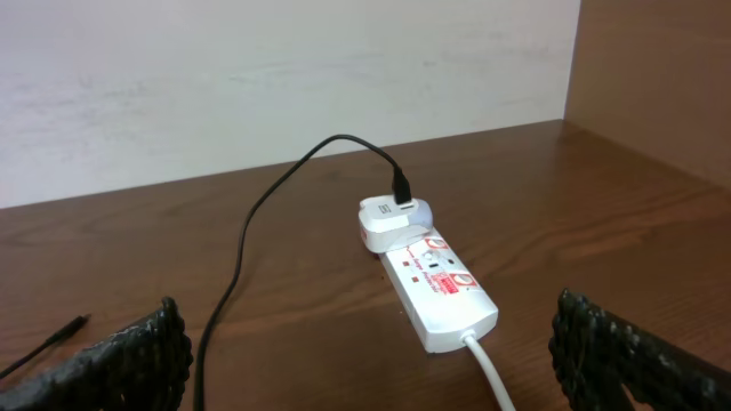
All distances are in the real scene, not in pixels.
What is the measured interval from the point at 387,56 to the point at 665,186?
1.378 feet

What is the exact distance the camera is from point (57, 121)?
51.0 cm

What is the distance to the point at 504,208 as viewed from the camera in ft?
1.478

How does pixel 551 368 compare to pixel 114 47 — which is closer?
pixel 551 368

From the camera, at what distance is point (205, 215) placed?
0.492m

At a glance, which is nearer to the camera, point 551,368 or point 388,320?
point 551,368

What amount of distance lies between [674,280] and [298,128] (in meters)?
0.505

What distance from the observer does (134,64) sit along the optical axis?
501mm

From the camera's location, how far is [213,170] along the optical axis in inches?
23.51

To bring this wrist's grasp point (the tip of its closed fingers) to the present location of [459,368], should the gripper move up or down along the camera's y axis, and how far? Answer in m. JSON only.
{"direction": "down", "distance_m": 0.085}

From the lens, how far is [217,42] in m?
0.514

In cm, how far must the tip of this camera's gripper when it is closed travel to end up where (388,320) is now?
22.7

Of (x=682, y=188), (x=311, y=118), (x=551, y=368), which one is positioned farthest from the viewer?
(x=311, y=118)

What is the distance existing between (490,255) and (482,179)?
0.168 meters

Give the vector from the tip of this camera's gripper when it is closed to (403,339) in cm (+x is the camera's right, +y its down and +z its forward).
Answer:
(3.3, 7.3, 19.9)

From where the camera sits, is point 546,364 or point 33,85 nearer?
point 546,364

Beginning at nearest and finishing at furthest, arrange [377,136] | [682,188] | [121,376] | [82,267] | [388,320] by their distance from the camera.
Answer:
[121,376]
[388,320]
[82,267]
[682,188]
[377,136]

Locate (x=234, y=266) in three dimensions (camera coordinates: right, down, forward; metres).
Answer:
(-0.135, 0.067, 0.392)

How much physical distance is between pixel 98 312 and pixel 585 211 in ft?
1.730

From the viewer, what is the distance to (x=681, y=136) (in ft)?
1.661

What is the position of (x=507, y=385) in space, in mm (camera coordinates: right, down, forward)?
(100, 125, 253)

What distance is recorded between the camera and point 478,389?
0.826 feet

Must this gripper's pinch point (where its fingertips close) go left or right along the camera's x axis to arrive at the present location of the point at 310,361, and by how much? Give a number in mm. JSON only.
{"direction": "left", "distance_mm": 40}

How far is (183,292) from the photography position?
1.191 feet

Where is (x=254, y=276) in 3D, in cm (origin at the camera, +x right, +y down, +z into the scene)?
(-10.9, 7.4, 37.4)

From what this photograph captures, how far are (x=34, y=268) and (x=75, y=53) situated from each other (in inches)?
10.93

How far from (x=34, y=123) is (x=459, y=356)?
0.613m
